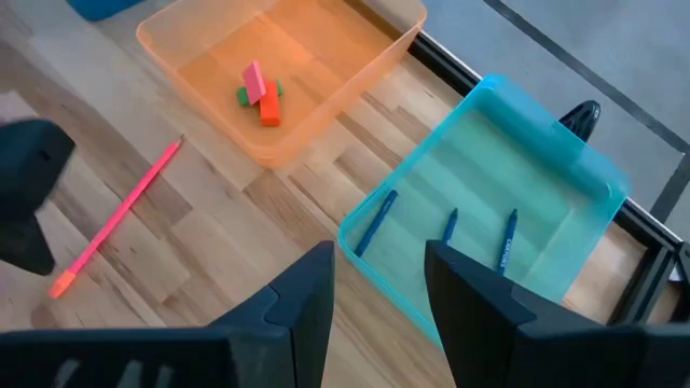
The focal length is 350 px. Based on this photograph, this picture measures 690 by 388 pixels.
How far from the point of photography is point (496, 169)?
0.412 m

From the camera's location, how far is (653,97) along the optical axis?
5.476 ft

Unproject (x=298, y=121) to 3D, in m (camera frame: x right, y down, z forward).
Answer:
(-0.061, -0.083, 0.397)

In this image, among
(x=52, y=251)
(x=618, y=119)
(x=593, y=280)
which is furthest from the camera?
(x=618, y=119)

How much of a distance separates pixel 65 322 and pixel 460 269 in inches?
14.37

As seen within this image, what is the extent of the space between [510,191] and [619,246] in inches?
5.61

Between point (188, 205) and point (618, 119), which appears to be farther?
point (618, 119)

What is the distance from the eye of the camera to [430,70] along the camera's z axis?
446mm

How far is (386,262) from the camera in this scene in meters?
0.360

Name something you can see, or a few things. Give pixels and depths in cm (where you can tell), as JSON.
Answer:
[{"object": "teal bin", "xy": [507, 205], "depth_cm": 39.9}, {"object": "orange bin", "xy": [356, 65]}]

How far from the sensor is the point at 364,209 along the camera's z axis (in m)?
0.345

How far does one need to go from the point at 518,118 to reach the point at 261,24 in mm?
329

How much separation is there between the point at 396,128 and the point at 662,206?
166.7 cm

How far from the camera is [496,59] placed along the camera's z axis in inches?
62.81

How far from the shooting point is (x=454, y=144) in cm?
41.4

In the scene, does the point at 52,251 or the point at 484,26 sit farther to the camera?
the point at 484,26

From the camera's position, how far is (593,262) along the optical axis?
392 mm

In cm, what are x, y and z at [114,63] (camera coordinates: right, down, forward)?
(-26.8, -14.8, 38.8)
